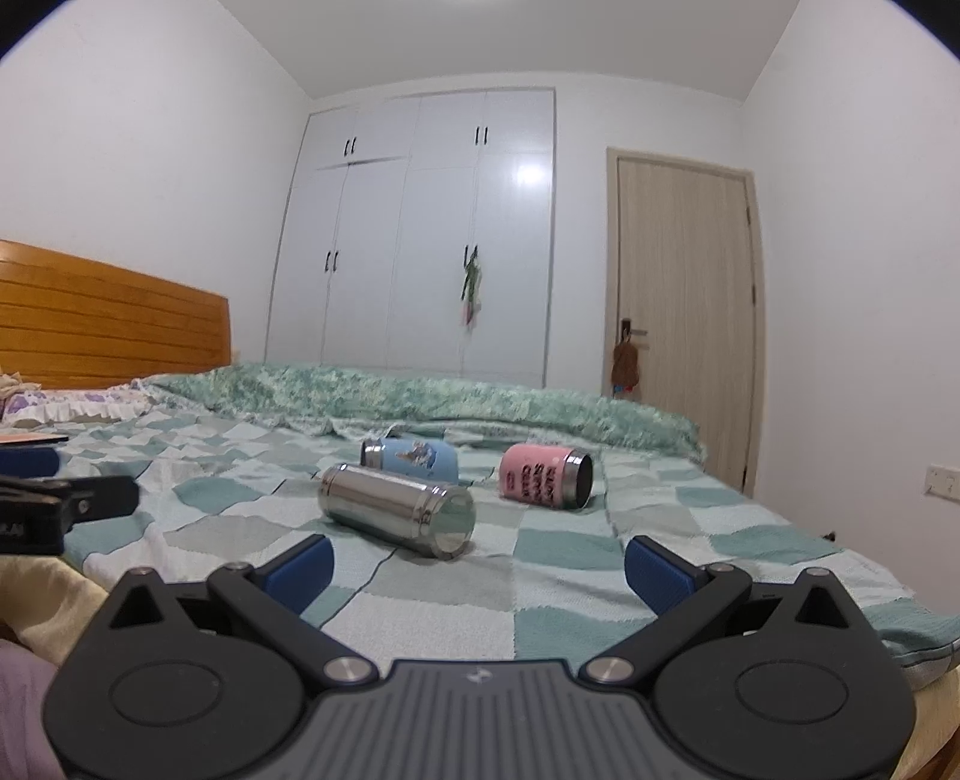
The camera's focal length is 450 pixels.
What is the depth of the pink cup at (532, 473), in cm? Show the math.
True size ≈ 12.8 cm
Edges: (498, 469), (591, 482)
Apparent size = √((591 - 498)² + (482 - 469)²) = 94 px
Distance = focal length × true size / apparent size = 450 × 12.8 / 94 = 61.3 cm
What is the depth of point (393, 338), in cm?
242.0
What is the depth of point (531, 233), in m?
2.254
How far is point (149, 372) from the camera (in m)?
1.561
